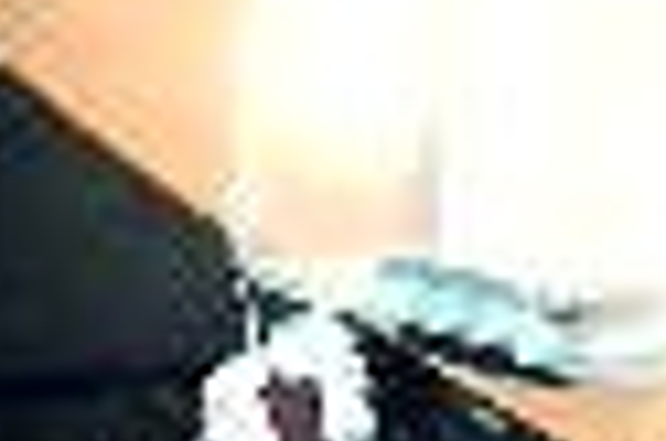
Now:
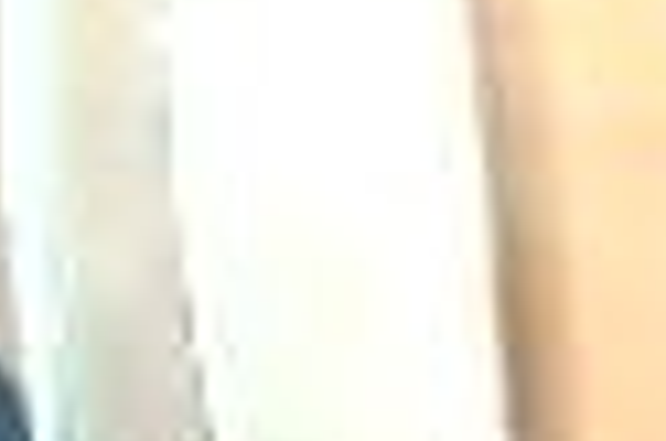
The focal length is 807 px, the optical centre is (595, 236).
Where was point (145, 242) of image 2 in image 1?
[434, 14]
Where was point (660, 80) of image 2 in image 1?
out of view
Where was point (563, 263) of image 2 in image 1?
out of view
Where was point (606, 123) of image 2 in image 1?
out of view
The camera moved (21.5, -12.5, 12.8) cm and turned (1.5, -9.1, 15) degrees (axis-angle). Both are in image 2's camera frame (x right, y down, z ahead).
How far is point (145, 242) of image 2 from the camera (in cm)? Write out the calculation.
In image 1: (434, 14)
Lens distortion: too large to triangulate
Depth by eye ≈ 45.8 cm
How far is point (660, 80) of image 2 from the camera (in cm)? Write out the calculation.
In image 1: out of view, so can't triangulate
Depth by eye ≈ 26.9 cm
